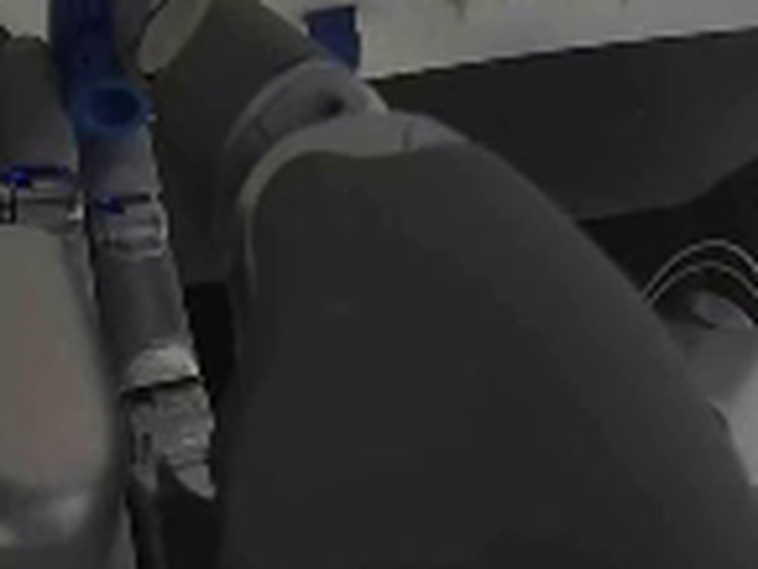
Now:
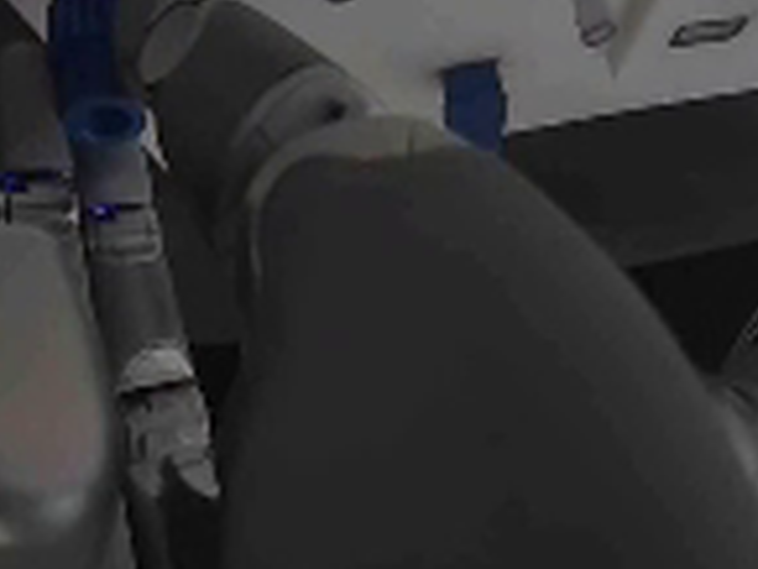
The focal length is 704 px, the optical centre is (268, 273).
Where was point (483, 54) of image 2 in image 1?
[342, 1]
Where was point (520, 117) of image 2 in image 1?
[378, 60]
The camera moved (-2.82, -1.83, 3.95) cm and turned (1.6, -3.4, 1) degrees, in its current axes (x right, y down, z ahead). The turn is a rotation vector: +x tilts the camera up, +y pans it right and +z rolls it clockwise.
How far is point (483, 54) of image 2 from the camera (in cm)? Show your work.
Same point in image 1: (342, 1)
Lens distortion: too large to triangulate
Depth by eye ≈ 20.7 cm
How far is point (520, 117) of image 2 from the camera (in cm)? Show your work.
Same point in image 1: (378, 60)
Lens distortion: too large to triangulate
Depth by eye ≈ 25.6 cm
